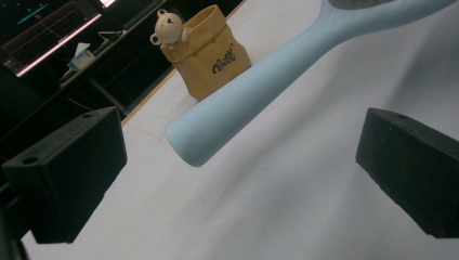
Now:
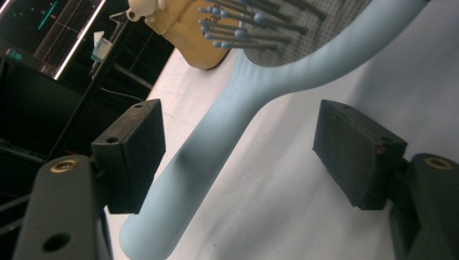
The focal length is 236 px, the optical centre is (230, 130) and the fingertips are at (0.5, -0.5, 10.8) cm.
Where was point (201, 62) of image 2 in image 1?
[203, 94]
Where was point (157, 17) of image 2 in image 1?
[176, 47]
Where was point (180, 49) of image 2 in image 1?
[185, 79]
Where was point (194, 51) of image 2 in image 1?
[199, 83]
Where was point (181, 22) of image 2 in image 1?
[196, 56]
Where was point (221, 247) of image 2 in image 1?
out of view
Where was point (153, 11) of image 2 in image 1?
[174, 41]
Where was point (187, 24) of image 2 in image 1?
[201, 59]
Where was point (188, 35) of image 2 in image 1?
[199, 68]
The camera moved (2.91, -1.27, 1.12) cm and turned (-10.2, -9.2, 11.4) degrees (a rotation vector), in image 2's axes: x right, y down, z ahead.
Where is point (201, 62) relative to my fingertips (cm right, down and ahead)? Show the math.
Match in image 1: (203, 94)
Lens distortion: small
Without the rotation = (203, 94) rotated by (10.2, 9.2, -11.4) degrees = (229, 53)
Disparity in x = 229 - 201 = 28 px
Pixels from centre = 229 - 230 = -1 px
Depth = (focal length * move right - pixels from centre * move ahead) / disparity = (236 * 2.91 - (-1) * 1.12) / 28 = (686.76 - (-1.12)) / 28 = 687.88 / 28 = 24.6 cm
Right of the camera = (x - centre x) * depth / focal length = (201 - 230) * 24.6 / 236 = -3.0 cm
Down from the camera = (y - centre y) * depth / focal length = (62 - 130) * 24.6 / 236 = -7.1 cm
Offset = (right, down, depth) - fingertips = (-3.0, -7.1, 24.6) - (0.5, -0.5, 10.8) = (-3.5, -6.6, 13.8) cm
If I closed now, would that point be between the fingertips? no
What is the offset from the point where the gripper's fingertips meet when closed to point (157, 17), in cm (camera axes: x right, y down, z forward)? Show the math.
Match in image 1: (176, 47)
Lens distortion: small
Without the rotation = (176, 47) rotated by (10.2, 9.2, -11.4) degrees = (192, 9)
Disparity in x = 192 - 157 = 35 px
Pixels from centre = 192 - 230 = -38 px
Depth = (focal length * move right - pixels from centre * move ahead) / disparity = (236 * 2.91 - (-38) * 1.12) / 35 = (686.76 - (-42.56)) / 35 = 729.32 / 35 = 20.8 cm
Right of the camera = (x - centre x) * depth / focal length = (157 - 230) * 20.8 / 236 = -6.4 cm
Down from the camera = (y - centre y) * depth / focal length = (17 - 130) * 20.8 / 236 = -10.0 cm
Offset = (right, down, depth) - fingertips = (-6.4, -10.0, 20.8) - (0.5, -0.5, 10.8) = (-6.9, -9.5, 10.0) cm
If I closed now, would that point be between the fingertips? no
